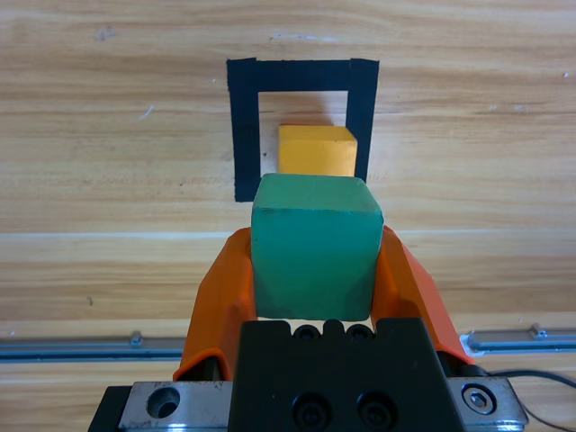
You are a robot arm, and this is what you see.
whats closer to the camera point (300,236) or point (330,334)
Of point (330,334) and point (300,236), the one nearer the lens is point (330,334).

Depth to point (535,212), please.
From where the picture was taken, point (535,212) is about 292 mm away.

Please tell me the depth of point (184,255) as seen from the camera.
The distance between the lens and point (184,255) is 300 mm.

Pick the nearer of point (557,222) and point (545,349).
Weighing point (557,222) against point (545,349) for camera distance, the nearer is point (557,222).

